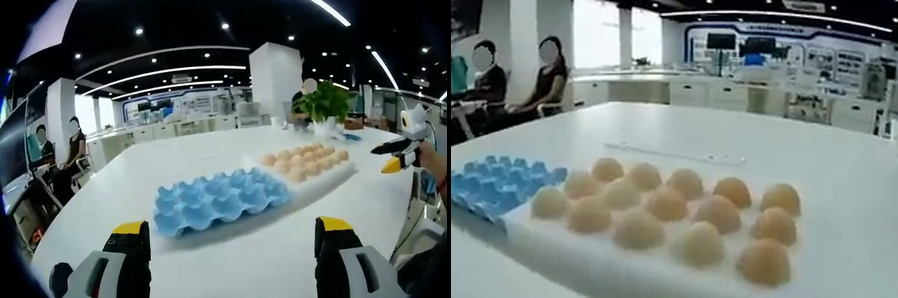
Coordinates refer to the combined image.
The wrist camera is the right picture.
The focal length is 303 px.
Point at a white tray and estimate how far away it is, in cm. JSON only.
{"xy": [663, 292], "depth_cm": 21.6}
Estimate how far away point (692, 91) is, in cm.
286.8
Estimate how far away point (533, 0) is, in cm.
365.3
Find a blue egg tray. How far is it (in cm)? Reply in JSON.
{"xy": [494, 188], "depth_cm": 36.1}
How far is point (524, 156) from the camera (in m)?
0.595
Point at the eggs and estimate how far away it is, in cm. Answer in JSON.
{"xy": [671, 217], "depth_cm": 28.4}
